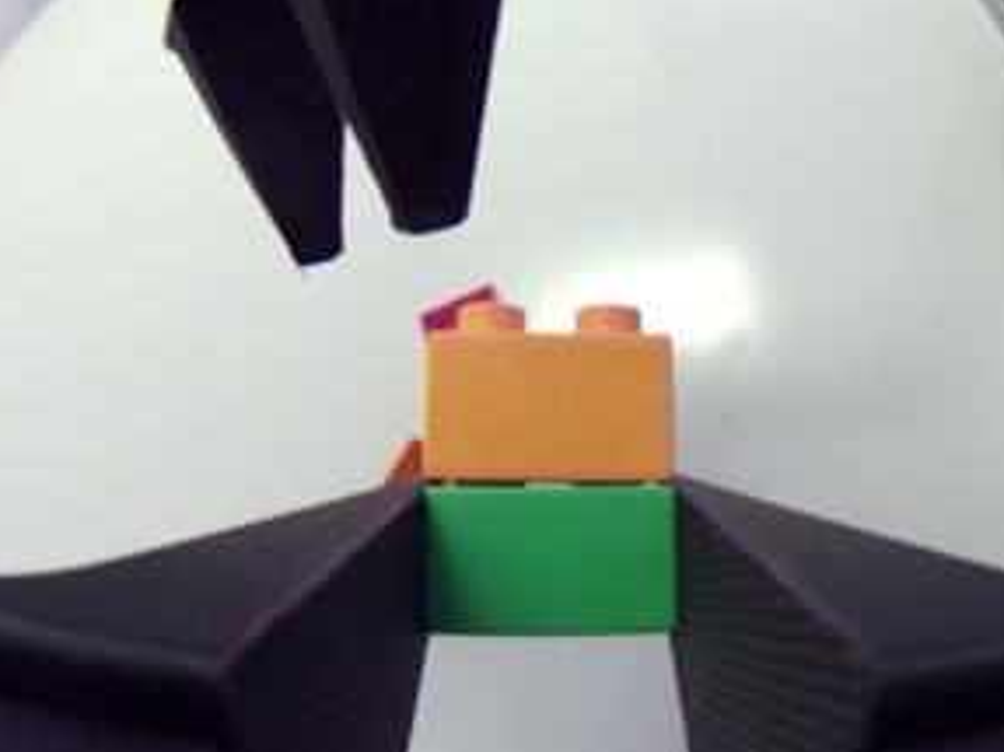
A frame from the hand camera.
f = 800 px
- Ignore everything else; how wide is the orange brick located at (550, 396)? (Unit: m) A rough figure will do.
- That'd be about 0.02 metres.
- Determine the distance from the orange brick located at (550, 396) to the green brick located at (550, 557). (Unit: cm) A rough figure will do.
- Close to 2 centimetres.
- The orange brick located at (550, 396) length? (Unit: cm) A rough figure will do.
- I make the orange brick located at (550, 396) about 3 centimetres.
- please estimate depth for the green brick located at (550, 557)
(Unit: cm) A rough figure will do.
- 10 centimetres from the camera.
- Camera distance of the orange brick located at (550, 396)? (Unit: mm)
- About 103 millimetres from the camera.
